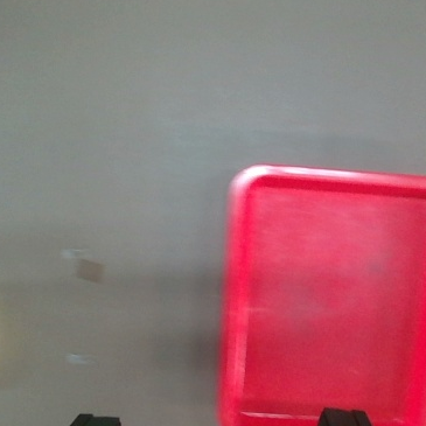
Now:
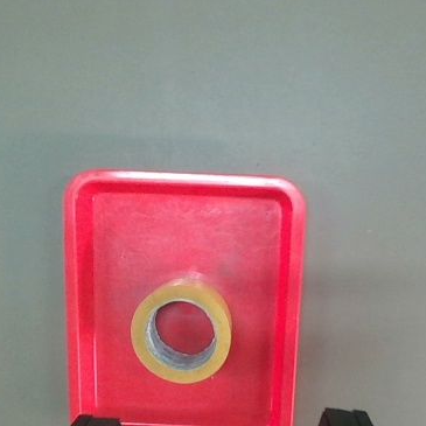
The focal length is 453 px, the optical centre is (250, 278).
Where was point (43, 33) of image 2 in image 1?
[217, 27]
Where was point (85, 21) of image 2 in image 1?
[259, 17]
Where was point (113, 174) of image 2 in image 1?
[278, 169]
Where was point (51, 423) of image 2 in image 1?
[191, 414]
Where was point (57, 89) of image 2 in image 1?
[226, 83]
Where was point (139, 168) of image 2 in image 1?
[300, 165]
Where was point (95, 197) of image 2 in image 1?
[255, 192]
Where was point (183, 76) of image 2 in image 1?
[351, 76]
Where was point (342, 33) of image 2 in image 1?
out of view
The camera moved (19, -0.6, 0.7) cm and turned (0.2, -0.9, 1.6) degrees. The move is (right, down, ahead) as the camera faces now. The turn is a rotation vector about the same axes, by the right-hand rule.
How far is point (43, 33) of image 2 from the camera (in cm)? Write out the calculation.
Same point in image 1: (217, 27)
Lens distortion: small
With the camera's turn undone = (217, 27) rotated by (-0.2, 0.9, -1.6) degrees = (217, 30)
Disparity in x = 217 - 43 = 174 px
Pixels from centre = 217 - 250 = -33 px
Depth = (focal length * move right - pixels from centre * move ahead) / disparity = (453 * 19 - (-33) * 0.7) / 174 = (8607 - (-23.1)) / 174 = 8630.1 / 174 = 49.6 cm
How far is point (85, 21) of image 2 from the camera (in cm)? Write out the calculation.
Same point in image 1: (259, 17)
Lens distortion: small
With the camera's turn undone = (259, 17) rotated by (-0.2, 0.9, -1.6) degrees = (259, 19)
Disparity in x = 259 - 85 = 174 px
Pixels from centre = 259 - 250 = 9 px
Depth = (focal length * move right - pixels from centre * move ahead) / disparity = (453 * 19 - 9 * 0.7) / 174 = (8607 - 6.3) / 174 = 8600.7 / 174 = 49.4 cm
